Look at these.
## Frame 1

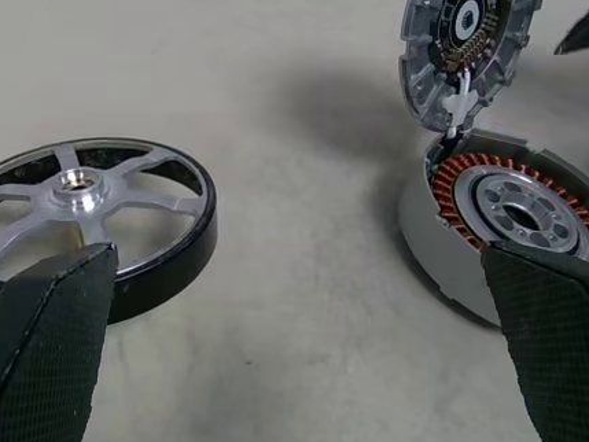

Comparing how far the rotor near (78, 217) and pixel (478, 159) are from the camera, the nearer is the rotor near (78, 217).
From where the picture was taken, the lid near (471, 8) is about 21.1 cm away.
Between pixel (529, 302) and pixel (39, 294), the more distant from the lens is pixel (529, 302).
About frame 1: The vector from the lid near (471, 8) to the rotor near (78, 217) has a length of 16.3 cm.
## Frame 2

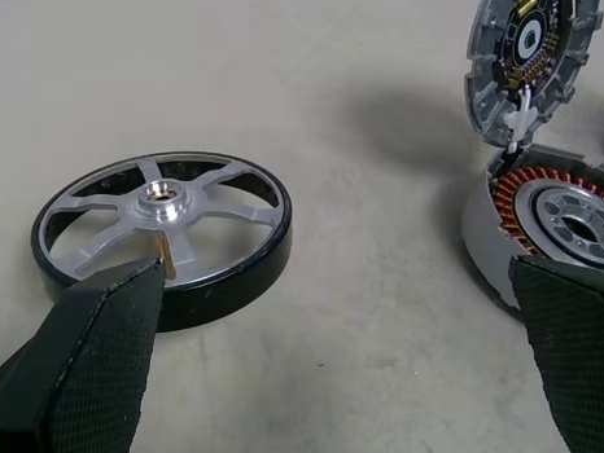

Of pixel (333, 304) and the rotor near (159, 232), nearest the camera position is the rotor near (159, 232).
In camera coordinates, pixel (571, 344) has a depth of 8.4 cm.
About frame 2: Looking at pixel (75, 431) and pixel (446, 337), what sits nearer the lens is pixel (75, 431).
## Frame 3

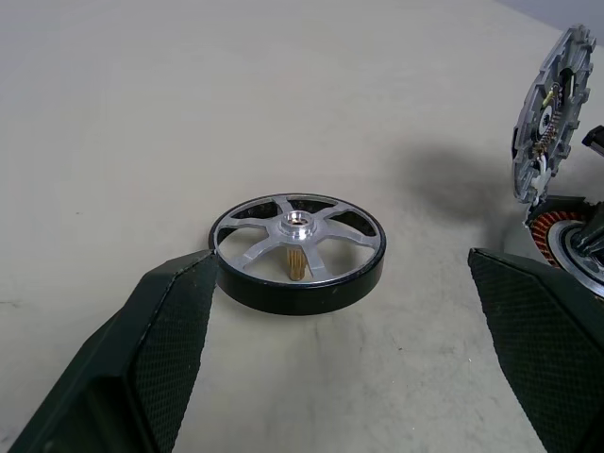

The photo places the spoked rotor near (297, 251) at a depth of 15.9 cm.
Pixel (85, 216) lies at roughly 18.9 cm from the camera.
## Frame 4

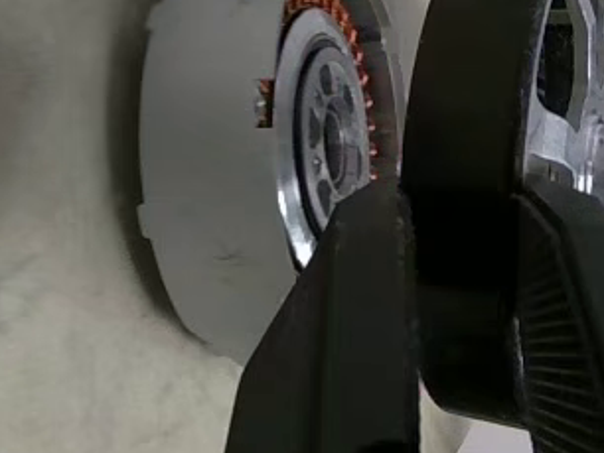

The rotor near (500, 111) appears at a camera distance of 9.3 cm.
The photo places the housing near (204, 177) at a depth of 14.8 cm.
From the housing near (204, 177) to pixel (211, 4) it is 3.5 cm.
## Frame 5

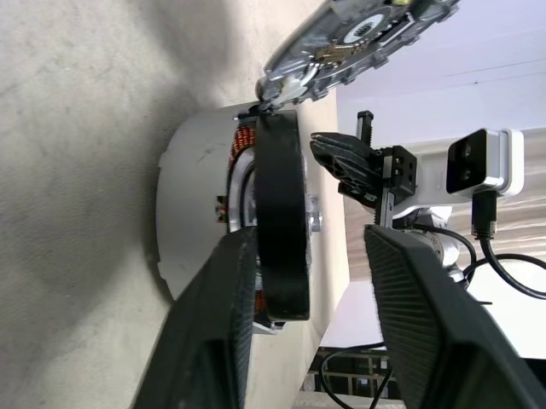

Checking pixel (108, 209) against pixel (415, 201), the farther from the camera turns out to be pixel (415, 201).
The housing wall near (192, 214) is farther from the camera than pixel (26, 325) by 3.3 cm.
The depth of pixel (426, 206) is 27.4 cm.
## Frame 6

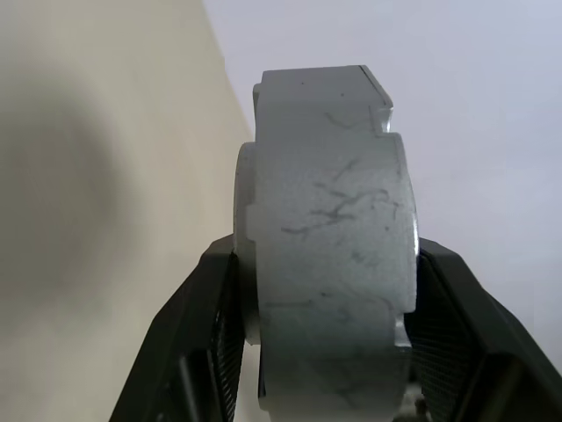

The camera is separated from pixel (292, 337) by 6.6 cm.
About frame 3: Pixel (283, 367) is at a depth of 14.7 cm.
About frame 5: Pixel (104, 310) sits 9.7 cm from the camera.
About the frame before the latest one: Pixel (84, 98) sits 9.4 cm from the camera.
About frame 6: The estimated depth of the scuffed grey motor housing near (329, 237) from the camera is 6.7 cm.
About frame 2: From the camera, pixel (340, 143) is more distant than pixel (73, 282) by 11.0 cm.
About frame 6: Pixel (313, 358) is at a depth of 6.7 cm.
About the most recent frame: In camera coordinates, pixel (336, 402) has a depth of 7.2 cm.
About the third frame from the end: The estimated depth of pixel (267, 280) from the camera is 15.4 cm.
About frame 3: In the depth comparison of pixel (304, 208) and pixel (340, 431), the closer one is pixel (340, 431).
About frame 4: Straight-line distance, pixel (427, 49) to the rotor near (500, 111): 1.4 cm.
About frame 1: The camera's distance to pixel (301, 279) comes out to 18.8 cm.
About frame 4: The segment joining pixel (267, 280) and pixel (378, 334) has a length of 8.8 cm.
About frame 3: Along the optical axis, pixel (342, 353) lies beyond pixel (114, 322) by 9.2 cm.
